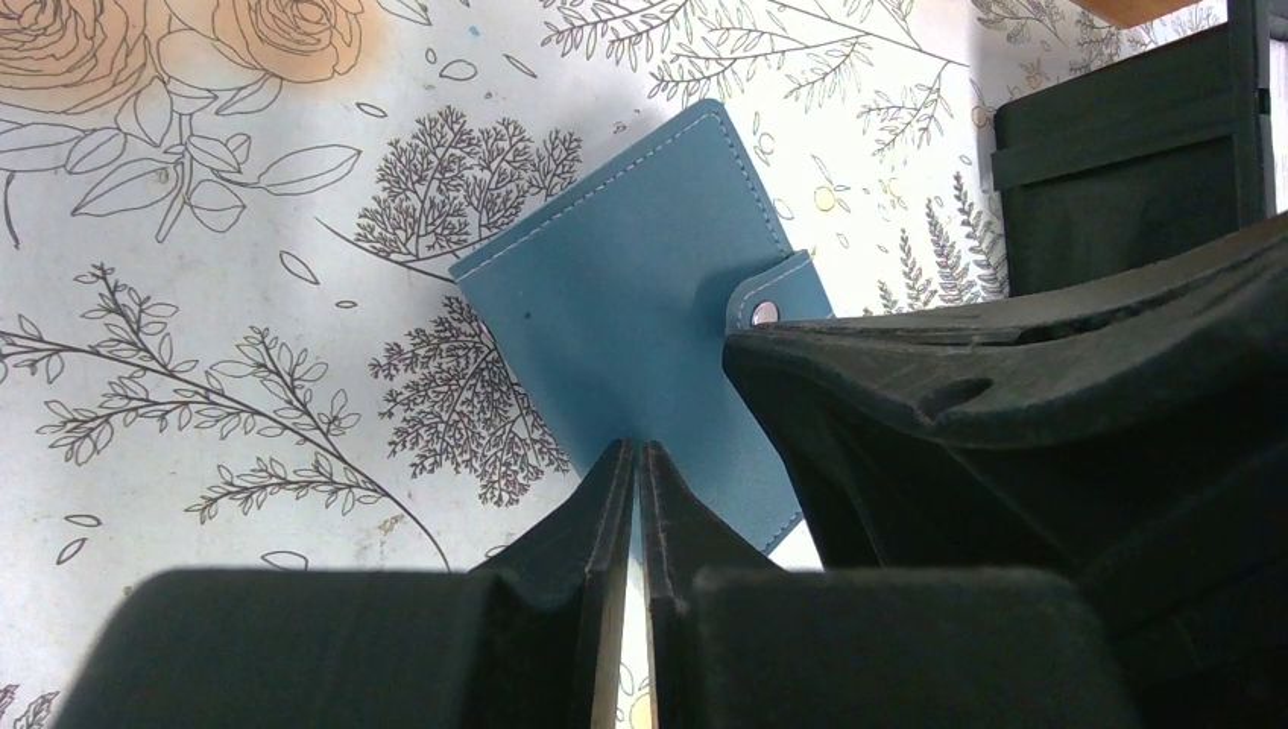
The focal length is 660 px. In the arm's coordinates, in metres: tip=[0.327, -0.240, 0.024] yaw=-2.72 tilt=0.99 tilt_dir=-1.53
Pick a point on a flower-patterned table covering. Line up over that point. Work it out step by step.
Flower-patterned table covering: at (271, 152)
Spot straight below the gripper: (637, 453)
Offset right in the picture ≈ -0.073 m
Offset up in the picture ≈ 0.061 m
Picture right, in the arm's axes = (cos(yaw), sin(yaw)) = (cos(-2.72), sin(-2.72)) = (-0.912, -0.409)
Picture up, in the arm's axes = (-sin(yaw), cos(yaw)) = (0.409, -0.912)
Move = offset right * picture right + offset up * picture up = -0.073 * (-0.912, -0.409) + 0.061 * (0.409, -0.912) = (0.092, -0.026) m
New position = tip + move = (0.327, -0.240) + (0.092, -0.026) = (0.419, -0.266) m
Length of the move = sqrt(0.092^2 + (-0.026)^2) = 0.096 m
Lined up to begin with (within 0.02 m)? 0.096 >= 0.02, so no
